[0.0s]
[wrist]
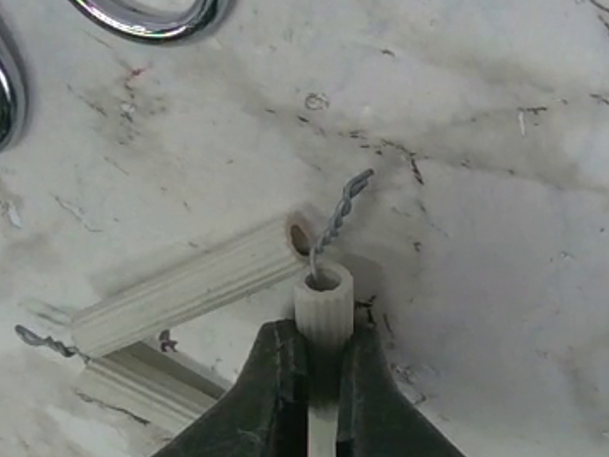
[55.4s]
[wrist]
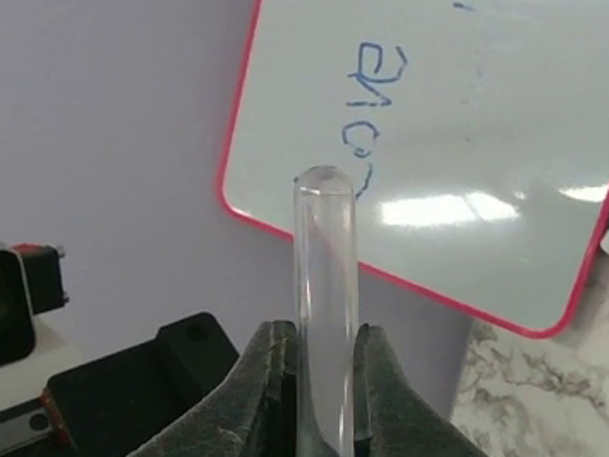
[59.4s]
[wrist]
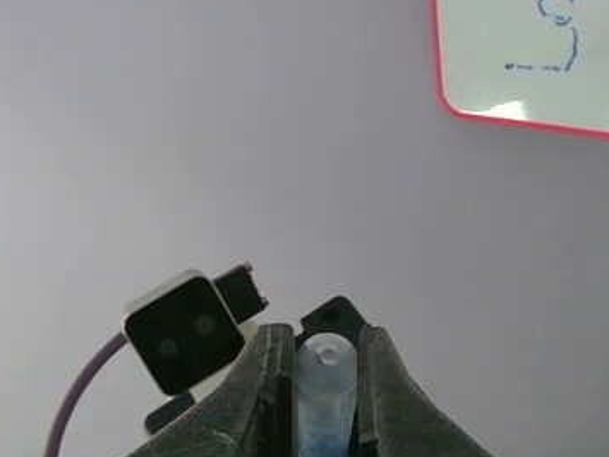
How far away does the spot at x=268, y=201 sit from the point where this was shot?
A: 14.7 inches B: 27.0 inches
B: 27.0 inches
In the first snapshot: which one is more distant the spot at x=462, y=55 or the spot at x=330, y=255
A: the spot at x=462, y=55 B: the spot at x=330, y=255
B: the spot at x=330, y=255
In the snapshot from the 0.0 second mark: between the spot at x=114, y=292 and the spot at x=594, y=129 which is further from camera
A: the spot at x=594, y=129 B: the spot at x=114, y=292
B: the spot at x=114, y=292
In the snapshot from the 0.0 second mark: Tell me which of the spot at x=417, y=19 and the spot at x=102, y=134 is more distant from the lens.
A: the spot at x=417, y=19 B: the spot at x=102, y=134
B: the spot at x=102, y=134
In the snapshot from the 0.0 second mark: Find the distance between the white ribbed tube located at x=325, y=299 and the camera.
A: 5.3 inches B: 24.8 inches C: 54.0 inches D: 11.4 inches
A: 5.3 inches
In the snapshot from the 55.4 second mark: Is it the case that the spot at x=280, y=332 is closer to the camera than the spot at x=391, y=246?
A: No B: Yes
B: Yes
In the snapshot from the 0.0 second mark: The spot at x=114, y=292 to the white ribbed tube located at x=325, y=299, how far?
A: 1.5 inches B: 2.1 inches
B: 2.1 inches
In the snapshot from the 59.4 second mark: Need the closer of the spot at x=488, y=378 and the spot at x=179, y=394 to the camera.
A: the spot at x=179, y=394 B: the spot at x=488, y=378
A: the spot at x=179, y=394
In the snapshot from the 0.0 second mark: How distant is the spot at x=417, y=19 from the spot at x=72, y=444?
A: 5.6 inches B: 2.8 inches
A: 5.6 inches
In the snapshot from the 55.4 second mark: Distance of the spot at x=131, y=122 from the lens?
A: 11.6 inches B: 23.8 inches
B: 23.8 inches
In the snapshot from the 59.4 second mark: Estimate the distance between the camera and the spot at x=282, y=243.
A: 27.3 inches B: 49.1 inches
A: 27.3 inches
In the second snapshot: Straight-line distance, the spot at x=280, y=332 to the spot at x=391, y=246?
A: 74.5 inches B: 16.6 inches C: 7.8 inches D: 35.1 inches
B: 16.6 inches
